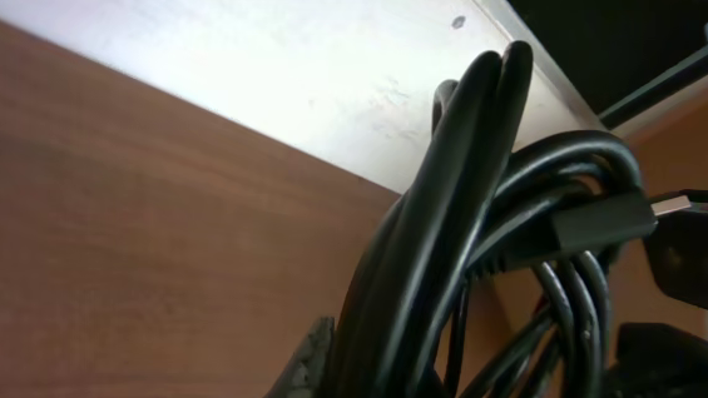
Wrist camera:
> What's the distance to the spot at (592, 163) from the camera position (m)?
0.105 metres.
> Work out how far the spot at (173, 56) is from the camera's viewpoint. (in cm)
53.3 centimetres.
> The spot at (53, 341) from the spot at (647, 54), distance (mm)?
1017 millimetres.
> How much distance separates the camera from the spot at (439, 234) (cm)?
7.4 centimetres.
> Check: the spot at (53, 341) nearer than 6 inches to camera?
No.
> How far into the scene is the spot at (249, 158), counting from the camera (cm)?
62.4 centimetres.
